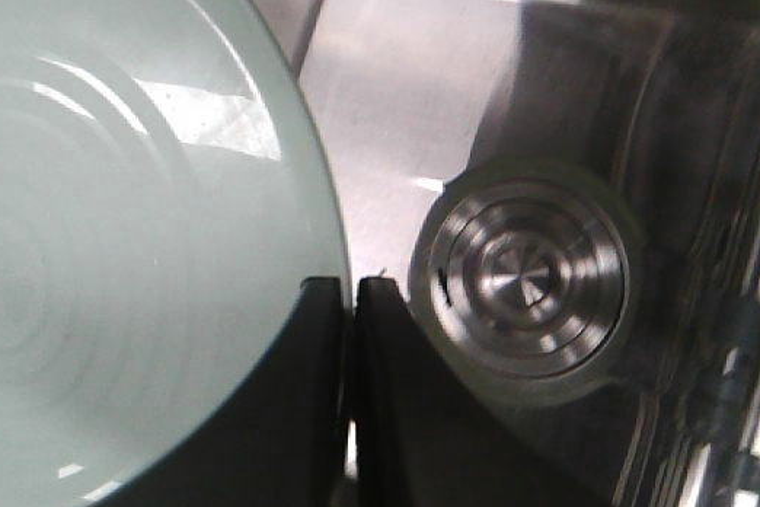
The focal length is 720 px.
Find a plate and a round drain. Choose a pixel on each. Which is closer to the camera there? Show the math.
Plate: pixel (111, 201), depth ≈ 15.0 cm
Round drain: pixel (524, 264), depth ≈ 39.2 cm
Compare the depths: 15.0 < 39.2
Closer: plate
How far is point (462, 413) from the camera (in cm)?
7.8
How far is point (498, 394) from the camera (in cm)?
38.4
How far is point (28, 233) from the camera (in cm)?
15.5
